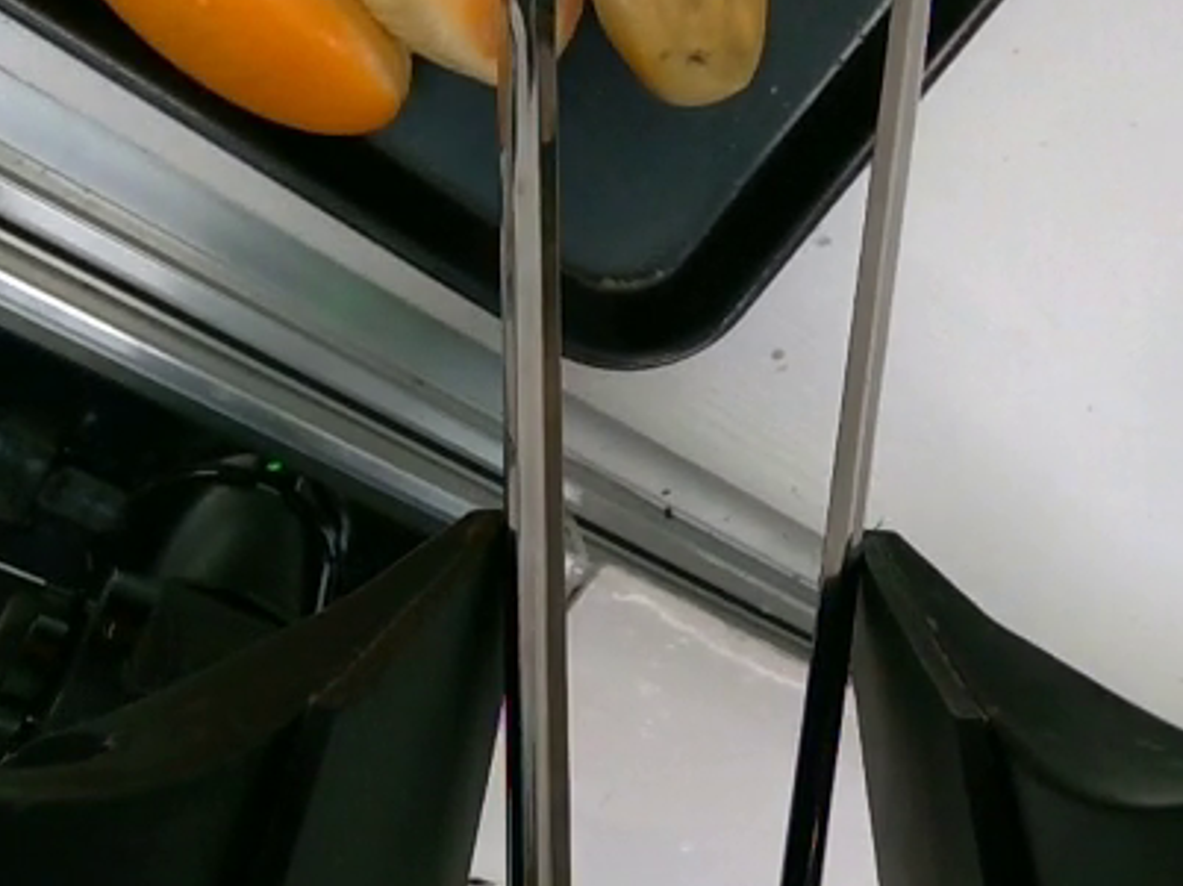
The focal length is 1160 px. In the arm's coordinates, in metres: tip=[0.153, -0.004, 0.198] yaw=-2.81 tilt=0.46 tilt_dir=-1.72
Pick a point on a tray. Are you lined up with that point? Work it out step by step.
Tray: at (687, 207)
Where the gripper would land: (548, 160)
Error right in the picture ≈ 0.039 m
Error up in the picture ≈ -0.016 m
Picture right, in the arm's axes = (cos(yaw), sin(yaw)) = (cos(-2.81), sin(-2.81)) = (-0.946, -0.326)
Picture up, in the arm's axes = (-sin(yaw), cos(yaw)) = (0.326, -0.946)
Move = error right × picture right + error up × picture up = 0.039 × (-0.946, -0.326) + (-0.016) × (0.326, -0.946) = (-0.042, 0.002) m
New position = tip + move = (0.153, -0.004) + (-0.042, 0.002) = (0.111, -0.002) m
Distance to move = √((-0.042)² + 0.002²) = 0.042 m
Lined up (within 0.02 m)? 0.042 ≥ 0.02, so no
